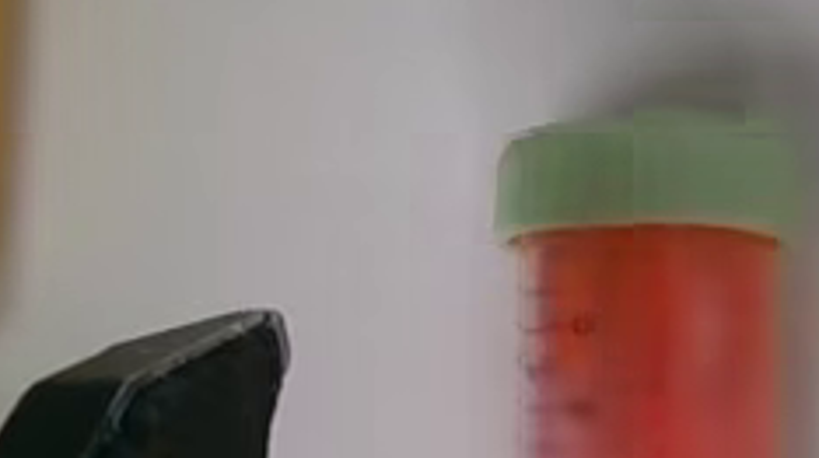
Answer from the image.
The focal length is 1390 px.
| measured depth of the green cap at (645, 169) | 15.1cm |
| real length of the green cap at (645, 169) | 3.4cm |
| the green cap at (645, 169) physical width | 1.2cm |
